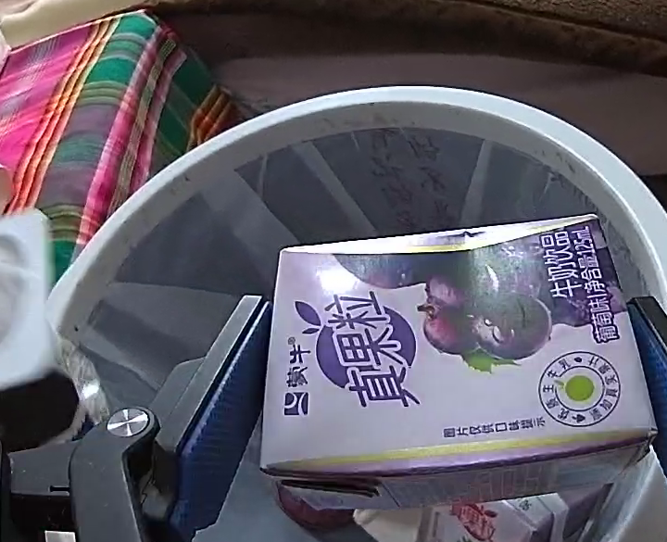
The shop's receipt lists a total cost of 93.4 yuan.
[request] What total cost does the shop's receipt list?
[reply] The receipt lists a total cost of 93.4 yuan.
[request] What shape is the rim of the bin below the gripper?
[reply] Round
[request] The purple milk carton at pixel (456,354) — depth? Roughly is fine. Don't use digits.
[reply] Ten centimetres
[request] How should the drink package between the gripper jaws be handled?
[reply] Hold it by its sides with gentle pressure so it doesn't get crushed and leak.
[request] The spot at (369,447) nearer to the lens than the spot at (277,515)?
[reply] Yes
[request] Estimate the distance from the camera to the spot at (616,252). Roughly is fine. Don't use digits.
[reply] Seventeen centimetres
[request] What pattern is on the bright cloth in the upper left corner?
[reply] The cloth has a multicoloured plaid pattern with stripes.
